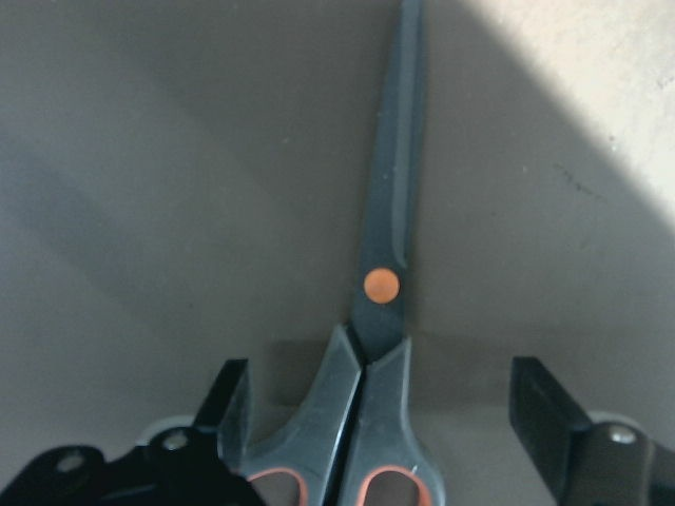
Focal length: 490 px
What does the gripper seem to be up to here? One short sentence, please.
It seems to be lining up to pick up a pair of scissors.
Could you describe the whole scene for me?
A closed pair of dark scissors with grey handles and an orange pivot lies on a plain greyish surface. Two black gripper fingers reach in from the lower left and lower right. Most of the surface is in shadow, with a bright patch in the upper right corner.
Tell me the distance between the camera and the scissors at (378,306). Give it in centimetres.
14.6
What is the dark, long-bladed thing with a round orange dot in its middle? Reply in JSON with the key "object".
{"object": "scissors"}
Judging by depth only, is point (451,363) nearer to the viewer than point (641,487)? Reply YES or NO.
NO
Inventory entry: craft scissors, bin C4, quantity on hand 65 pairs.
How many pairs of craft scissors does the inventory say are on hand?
The inventory lists 65 pairs on hand.
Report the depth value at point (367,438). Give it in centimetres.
14.5
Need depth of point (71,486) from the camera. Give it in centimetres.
8.8
